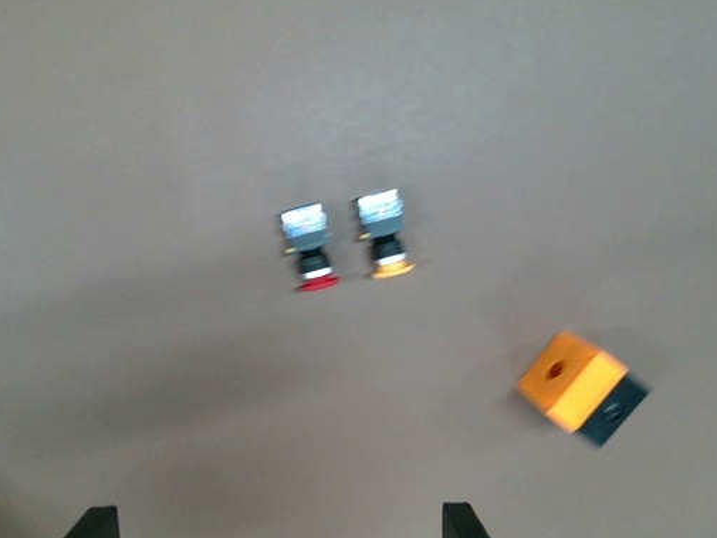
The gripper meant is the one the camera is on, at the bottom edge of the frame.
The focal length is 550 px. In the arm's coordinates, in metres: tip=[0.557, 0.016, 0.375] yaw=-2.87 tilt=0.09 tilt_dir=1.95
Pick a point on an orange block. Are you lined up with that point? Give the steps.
Orange block: pixel (568, 381)
Going straight down, the gripper lands at: (298, 295)
Offset right in the picture ≈ 0.244 m
Offset up in the picture ≈ -0.071 m
Picture right, in the arm's axes = (cos(yaw), sin(yaw)) = (cos(-2.87), sin(-2.87)) = (-0.963, -0.268)
Picture up, in the arm's axes = (-sin(yaw), cos(yaw)) = (0.268, -0.963)
Move = offset right × picture right + offset up × picture up = 0.244 × (-0.963, -0.268) + (-0.071) × (0.268, -0.963) = (-0.254, 0.003) m
New position = tip + move = (0.557, 0.016) + (-0.254, 0.003) = (0.303, 0.019) m
Distance to move = √((-0.254)² + 0.003²) = 0.254 m
Lined up (within 0.02 m)? 0.254 ≥ 0.02, so no
